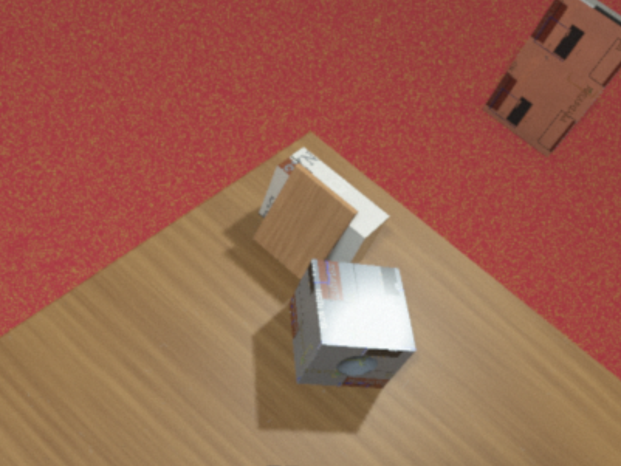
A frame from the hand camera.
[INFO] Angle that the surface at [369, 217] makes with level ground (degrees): 0
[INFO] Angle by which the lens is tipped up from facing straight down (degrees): 43
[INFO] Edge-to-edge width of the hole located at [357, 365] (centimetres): 2.7
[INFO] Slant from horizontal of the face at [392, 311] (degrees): 0
